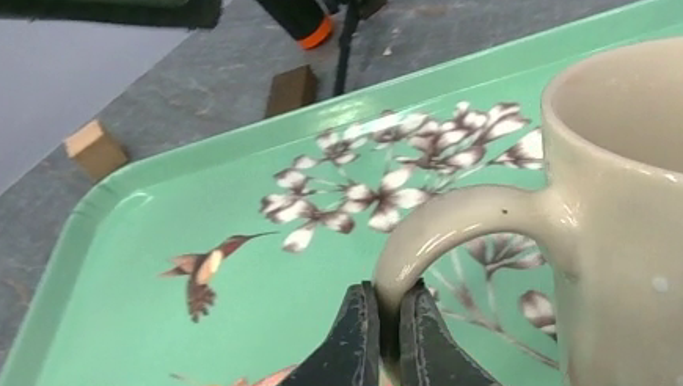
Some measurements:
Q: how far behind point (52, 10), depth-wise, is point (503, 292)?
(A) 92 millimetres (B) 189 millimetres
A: (B) 189 millimetres
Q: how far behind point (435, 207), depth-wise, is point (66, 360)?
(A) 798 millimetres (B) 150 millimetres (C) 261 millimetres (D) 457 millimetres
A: (C) 261 millimetres
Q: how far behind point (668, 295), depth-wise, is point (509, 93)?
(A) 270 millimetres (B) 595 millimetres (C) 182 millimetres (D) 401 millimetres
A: (A) 270 millimetres
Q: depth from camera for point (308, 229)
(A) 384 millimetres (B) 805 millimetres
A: (A) 384 millimetres
